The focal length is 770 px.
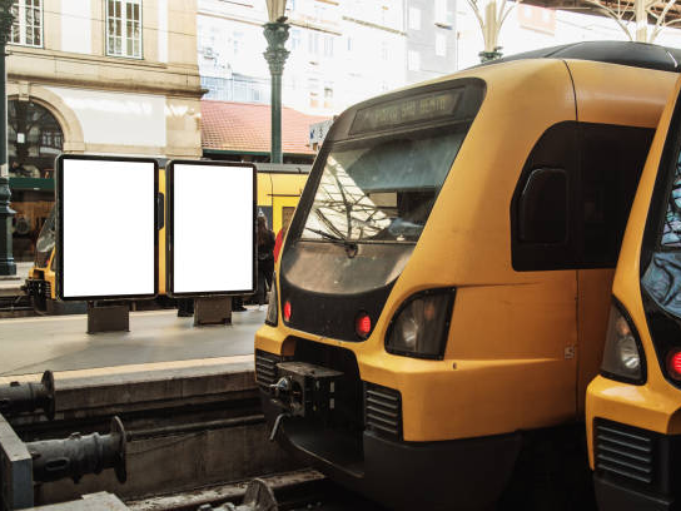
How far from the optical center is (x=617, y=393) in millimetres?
3125

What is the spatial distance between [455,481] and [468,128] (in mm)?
1763

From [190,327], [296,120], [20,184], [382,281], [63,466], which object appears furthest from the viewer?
[296,120]

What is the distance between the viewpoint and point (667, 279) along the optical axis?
3.12 m

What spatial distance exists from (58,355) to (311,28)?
30.8 m

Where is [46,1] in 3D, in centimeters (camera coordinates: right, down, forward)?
(-888, -767, 2322)

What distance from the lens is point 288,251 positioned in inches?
198

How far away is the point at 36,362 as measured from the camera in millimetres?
6312

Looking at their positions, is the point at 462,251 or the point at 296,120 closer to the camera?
the point at 462,251

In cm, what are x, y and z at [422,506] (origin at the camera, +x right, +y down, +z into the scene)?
(40, 122, 375)

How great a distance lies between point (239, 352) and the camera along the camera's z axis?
6.79 meters

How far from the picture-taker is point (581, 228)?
13.3 ft

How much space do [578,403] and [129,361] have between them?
3792 millimetres

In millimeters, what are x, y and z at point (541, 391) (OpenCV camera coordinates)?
(1012, 684, 3876)

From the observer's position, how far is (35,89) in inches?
899

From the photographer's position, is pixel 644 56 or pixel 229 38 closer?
pixel 644 56

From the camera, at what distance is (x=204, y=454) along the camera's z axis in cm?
539

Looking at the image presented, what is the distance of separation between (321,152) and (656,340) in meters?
2.74

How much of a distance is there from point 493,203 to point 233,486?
282 centimetres

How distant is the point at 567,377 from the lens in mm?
3971

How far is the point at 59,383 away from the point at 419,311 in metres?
2.61

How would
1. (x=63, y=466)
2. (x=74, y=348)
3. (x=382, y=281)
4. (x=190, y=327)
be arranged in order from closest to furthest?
(x=63, y=466) < (x=382, y=281) < (x=74, y=348) < (x=190, y=327)

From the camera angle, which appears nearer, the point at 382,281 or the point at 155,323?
the point at 382,281
